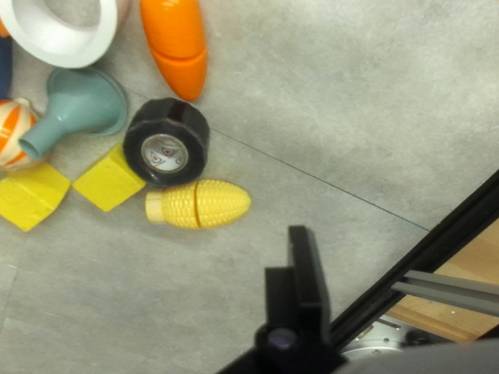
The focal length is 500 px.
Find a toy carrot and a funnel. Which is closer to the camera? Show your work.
Toy carrot: pixel (176, 42), depth ~ 28.5 cm
Funnel: pixel (80, 107), depth ~ 32.3 cm
Comparison: 28.5 < 32.3
Closer to the camera: toy carrot
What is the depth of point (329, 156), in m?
0.373
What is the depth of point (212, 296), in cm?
49.4
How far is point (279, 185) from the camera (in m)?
0.393
